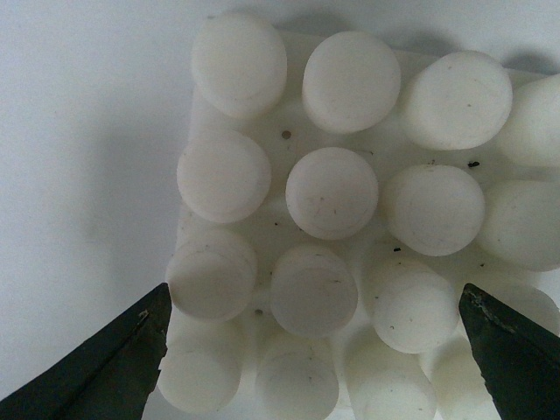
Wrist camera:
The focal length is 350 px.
the spot at pixel (x=451, y=312) depth estimate = 100 mm.
shallower of the spot at pixel (x=109, y=252) and the spot at pixel (x=397, y=272) = The spot at pixel (x=397, y=272).
depth to the spot at pixel (x=131, y=15) = 116 mm.
